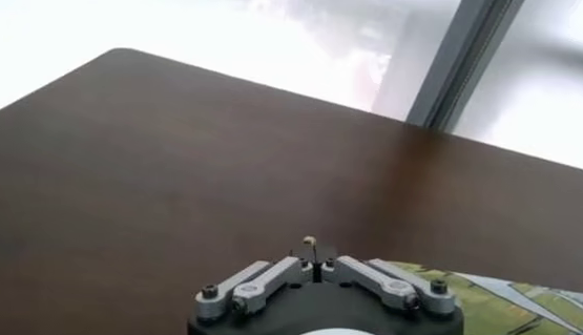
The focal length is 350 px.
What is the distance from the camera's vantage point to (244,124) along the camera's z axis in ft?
1.24

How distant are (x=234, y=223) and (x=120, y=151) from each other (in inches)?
4.79

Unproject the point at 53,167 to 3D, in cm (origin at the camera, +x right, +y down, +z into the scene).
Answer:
(-17.9, 0.0, 26.2)

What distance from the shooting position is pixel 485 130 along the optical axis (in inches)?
27.84

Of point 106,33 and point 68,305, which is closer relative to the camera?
point 68,305

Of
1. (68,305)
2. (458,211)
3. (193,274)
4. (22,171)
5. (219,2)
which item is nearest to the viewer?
(68,305)

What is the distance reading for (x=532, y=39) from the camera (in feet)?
1.99

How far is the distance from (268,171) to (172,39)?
0.41 meters

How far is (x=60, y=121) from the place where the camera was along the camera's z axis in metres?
0.31

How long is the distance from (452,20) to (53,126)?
0.61 m

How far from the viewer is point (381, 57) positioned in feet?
2.06

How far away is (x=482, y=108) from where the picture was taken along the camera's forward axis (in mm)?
682

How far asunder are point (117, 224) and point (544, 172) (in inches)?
20.29

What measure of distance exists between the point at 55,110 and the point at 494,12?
2.150 ft

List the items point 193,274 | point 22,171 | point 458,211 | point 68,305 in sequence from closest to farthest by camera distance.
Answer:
point 68,305
point 193,274
point 22,171
point 458,211

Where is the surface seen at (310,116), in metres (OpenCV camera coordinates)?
(0.024, -0.064, 0.434)

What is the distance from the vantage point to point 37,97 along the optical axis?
0.33 meters

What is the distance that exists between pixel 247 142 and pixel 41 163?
171 millimetres

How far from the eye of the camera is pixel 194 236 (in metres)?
0.24

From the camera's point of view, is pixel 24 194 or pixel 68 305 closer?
pixel 68 305

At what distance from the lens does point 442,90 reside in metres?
0.65

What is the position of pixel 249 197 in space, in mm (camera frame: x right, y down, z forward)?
(-34, 25, 285)

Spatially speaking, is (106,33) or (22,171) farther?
(106,33)
